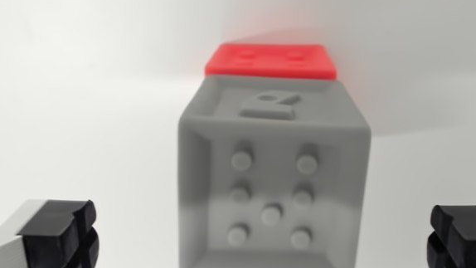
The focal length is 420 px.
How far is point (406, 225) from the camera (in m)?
0.250
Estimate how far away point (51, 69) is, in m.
0.226
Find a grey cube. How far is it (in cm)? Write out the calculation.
Pixel: (274, 149)
Edges: (179, 173), (364, 184)
Size in pixels = √((364 - 179)² + (184 - 173)²) = 185 px
Real size ≈ 5.6 cm
Distance from the camera = focal length × real size / size in pixels = 420 × 5.6 / 185 = 12.7 cm
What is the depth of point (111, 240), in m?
0.255
